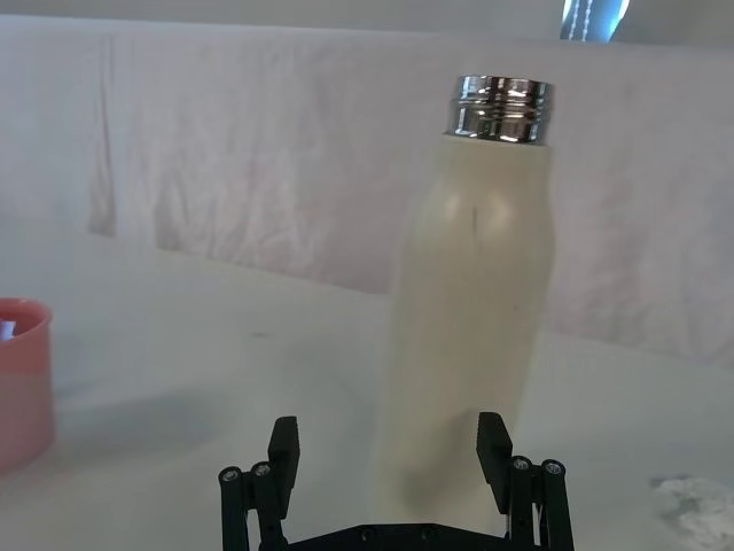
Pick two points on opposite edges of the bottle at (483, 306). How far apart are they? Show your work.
True size ≈ 6.2 cm
Edge pixels: (393, 288), (538, 318)
Apparent size = √((538 - 393)² + (318 - 288)²) = 148 px
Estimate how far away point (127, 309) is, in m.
0.466
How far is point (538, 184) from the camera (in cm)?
17.0
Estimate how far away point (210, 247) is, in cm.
70.4
